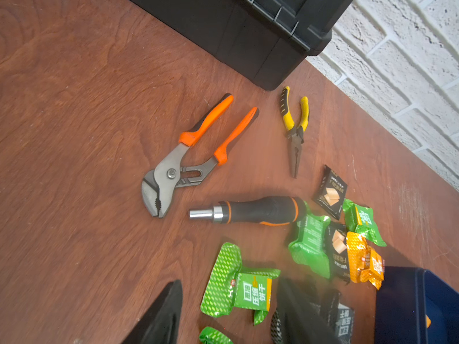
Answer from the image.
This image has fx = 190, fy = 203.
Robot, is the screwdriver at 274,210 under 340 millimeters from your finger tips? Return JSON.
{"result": true}
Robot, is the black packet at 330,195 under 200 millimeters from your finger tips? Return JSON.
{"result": false}
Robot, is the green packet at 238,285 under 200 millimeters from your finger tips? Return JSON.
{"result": true}
